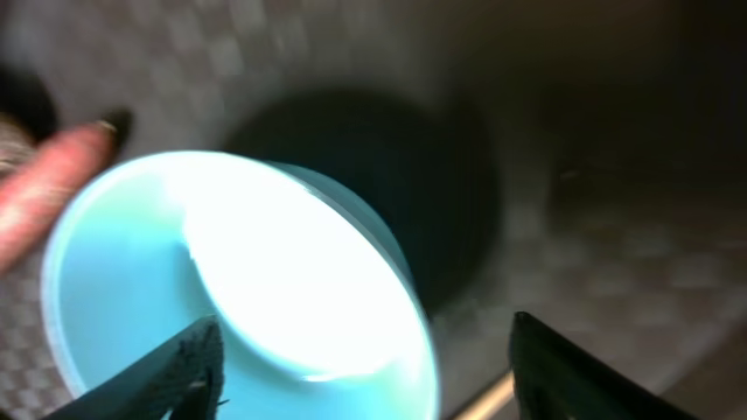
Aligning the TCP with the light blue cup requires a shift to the left.
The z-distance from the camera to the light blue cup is 13.6 centimeters.
